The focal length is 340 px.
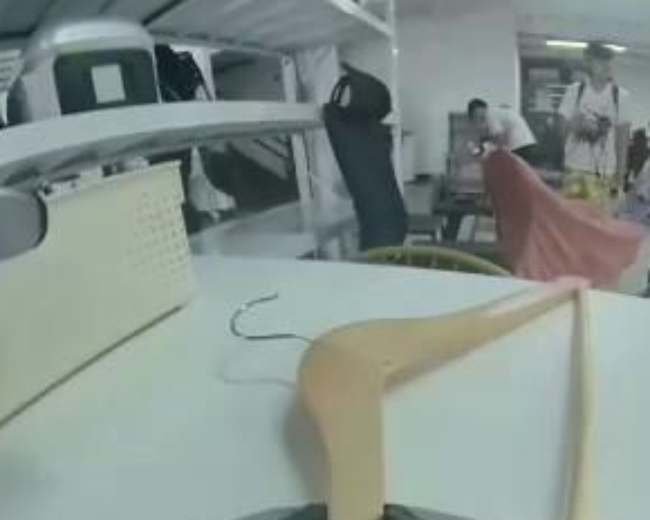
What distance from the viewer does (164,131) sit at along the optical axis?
2.151 feet

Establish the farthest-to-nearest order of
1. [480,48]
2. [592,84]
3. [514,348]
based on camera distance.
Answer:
1. [480,48]
2. [592,84]
3. [514,348]

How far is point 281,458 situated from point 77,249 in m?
0.233

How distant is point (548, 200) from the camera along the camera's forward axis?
1.165 meters

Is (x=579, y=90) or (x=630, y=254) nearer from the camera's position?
(x=630, y=254)

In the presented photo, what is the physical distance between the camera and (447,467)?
0.423 ft

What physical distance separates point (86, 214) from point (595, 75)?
264.6 cm

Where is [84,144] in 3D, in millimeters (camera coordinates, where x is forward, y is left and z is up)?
(517, 399, 206)

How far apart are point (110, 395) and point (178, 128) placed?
1.963ft

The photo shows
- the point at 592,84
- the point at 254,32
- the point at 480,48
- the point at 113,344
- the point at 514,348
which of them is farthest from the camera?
the point at 480,48

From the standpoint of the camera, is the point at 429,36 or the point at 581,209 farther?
the point at 429,36

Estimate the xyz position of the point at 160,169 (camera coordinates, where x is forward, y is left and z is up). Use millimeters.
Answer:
(315, 155, 90)

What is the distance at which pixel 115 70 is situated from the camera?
659 millimetres

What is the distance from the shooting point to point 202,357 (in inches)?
9.88

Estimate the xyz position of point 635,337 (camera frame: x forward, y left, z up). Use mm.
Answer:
(191, -235, -47)

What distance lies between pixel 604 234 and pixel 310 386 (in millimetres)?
1462

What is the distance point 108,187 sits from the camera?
270mm

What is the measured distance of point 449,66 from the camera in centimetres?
406.5

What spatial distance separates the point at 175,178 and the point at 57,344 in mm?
186

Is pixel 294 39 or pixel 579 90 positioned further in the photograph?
pixel 579 90

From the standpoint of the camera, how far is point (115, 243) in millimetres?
280

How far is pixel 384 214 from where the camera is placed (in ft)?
3.623

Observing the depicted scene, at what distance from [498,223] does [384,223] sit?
2.290 ft
